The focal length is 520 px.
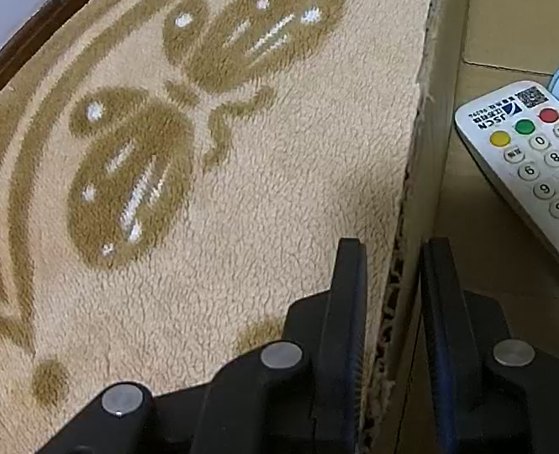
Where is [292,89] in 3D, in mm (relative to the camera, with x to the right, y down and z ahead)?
(6, -67, 249)

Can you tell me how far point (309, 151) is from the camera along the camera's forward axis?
0.762 feet

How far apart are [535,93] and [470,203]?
5.1 centimetres

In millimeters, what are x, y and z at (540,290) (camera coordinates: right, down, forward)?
(88, 25, 163)

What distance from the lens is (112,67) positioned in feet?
0.972

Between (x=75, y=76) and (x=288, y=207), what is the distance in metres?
0.178

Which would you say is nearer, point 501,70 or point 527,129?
point 527,129

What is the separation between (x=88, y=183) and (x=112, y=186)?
17mm

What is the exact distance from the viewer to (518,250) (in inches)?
6.69

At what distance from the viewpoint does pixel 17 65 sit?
978 millimetres

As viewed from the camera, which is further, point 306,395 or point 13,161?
point 13,161

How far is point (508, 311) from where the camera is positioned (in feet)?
0.540

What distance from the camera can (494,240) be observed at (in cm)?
17.4

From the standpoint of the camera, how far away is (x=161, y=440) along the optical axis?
0.076m

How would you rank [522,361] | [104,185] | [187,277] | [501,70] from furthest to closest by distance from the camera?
1. [104,185]
2. [187,277]
3. [501,70]
4. [522,361]

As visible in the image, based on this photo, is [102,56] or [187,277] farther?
[102,56]

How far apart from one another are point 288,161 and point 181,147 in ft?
0.195

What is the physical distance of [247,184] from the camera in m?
0.236

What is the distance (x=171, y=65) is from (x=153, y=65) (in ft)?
0.045

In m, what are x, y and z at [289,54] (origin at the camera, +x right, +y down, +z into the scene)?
(0.004, -0.088, 0.259)

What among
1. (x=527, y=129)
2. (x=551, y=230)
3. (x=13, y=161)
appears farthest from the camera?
(x=13, y=161)

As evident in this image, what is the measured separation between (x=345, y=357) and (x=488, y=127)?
0.129 meters

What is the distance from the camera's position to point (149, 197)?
0.252m
